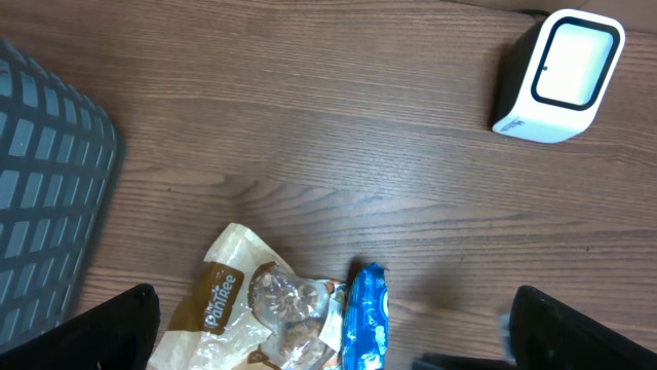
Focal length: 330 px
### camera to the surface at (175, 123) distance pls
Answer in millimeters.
394mm

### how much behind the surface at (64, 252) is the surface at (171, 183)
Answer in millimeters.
73mm

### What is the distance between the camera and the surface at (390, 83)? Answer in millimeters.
410mm

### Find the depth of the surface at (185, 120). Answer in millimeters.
395mm

